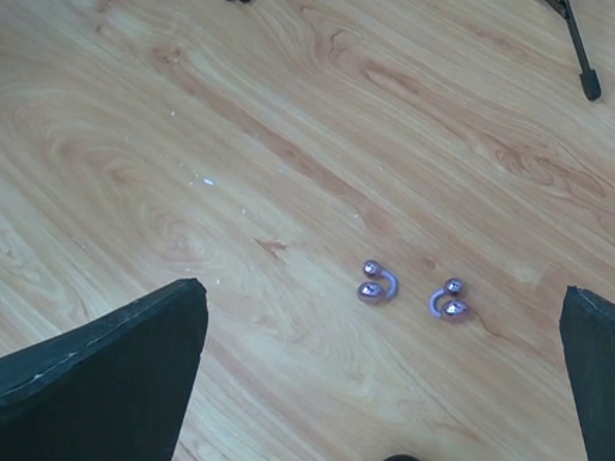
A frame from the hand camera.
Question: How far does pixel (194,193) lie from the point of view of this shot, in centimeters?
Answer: The camera is 46.7 cm from pixel (194,193).

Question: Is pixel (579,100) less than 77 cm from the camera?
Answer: yes

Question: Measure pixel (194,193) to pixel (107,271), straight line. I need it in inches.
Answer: Roughly 3.2 in.

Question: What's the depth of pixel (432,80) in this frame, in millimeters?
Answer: Somewhere near 460 mm.

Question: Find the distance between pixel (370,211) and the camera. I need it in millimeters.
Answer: 432 mm from the camera.

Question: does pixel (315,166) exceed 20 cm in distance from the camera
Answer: yes

